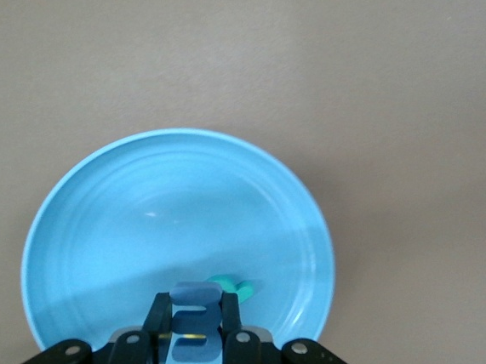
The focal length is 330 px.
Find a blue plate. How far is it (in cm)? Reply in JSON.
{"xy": [163, 208], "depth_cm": 22.5}
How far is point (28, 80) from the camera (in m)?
0.213
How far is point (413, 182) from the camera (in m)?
0.241
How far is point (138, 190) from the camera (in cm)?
22.0
